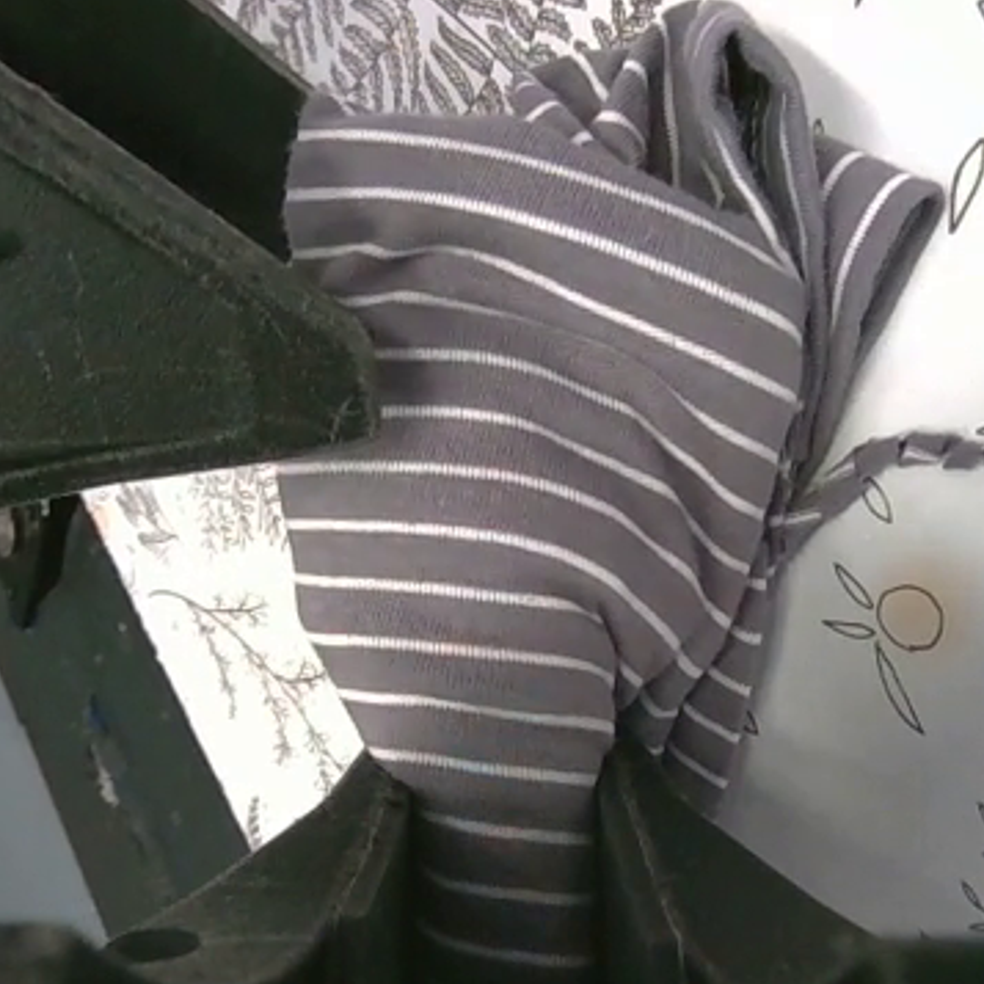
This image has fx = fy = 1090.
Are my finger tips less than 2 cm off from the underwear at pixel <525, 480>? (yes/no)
no
